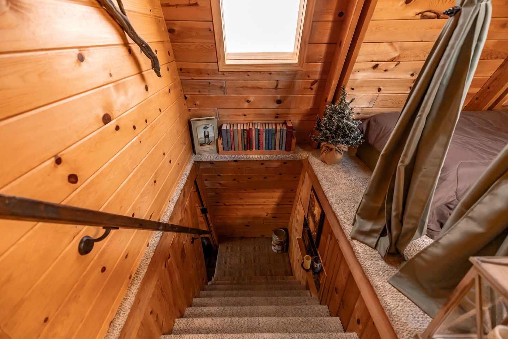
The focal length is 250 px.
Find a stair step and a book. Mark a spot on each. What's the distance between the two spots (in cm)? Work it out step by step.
Stair step: pixel (256, 326), depth ≈ 123.5 cm
Book: pixel (204, 135), depth ≈ 168.4 cm
Difference in the image plane ≈ 105.0 cm
Depth difference = 168.4 − 123.5 = 44.9 cm
Distance = √(difference in the image plane² + depth difference²) = √(105.0² + 44.9²) = 114.2 cm
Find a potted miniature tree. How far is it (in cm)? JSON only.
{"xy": [337, 129], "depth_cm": 145.7}
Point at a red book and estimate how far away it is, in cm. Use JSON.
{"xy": [289, 135], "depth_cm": 168.0}
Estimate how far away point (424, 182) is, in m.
0.875
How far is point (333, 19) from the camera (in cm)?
130.1
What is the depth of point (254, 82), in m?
1.542
